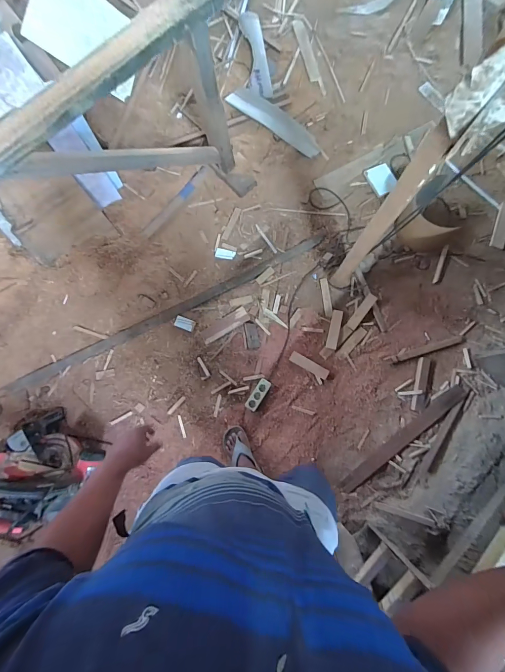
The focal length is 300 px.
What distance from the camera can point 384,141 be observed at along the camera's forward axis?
1.795 metres

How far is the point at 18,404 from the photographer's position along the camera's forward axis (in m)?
1.524

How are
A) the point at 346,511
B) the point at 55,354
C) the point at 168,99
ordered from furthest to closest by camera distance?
the point at 168,99 → the point at 55,354 → the point at 346,511

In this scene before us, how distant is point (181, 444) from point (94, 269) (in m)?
1.000

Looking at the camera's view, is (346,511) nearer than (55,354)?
Yes

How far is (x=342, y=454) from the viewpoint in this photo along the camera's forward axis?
4.866 feet

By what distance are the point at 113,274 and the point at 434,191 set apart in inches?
65.09

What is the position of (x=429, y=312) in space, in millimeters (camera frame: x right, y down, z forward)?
(941, -128, 1607)

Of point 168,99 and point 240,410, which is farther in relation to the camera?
point 168,99

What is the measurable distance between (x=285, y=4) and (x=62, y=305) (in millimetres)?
2418

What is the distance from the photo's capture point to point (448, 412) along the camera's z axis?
1522 mm

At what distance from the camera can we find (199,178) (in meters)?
1.727

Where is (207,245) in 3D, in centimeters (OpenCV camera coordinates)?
(-24.6, -49.7, 166.3)

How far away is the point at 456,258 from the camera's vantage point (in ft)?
5.402

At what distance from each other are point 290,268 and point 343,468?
1.056 m

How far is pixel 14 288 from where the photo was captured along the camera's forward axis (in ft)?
5.068

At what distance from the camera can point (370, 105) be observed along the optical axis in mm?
1841

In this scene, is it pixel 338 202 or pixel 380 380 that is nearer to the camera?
pixel 380 380

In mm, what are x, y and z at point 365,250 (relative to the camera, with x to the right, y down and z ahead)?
(472, -357, 1256)

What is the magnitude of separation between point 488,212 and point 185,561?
2.165m

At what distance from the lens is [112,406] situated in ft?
5.049

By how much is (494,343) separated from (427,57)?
192.1cm

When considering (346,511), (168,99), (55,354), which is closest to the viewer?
(346,511)
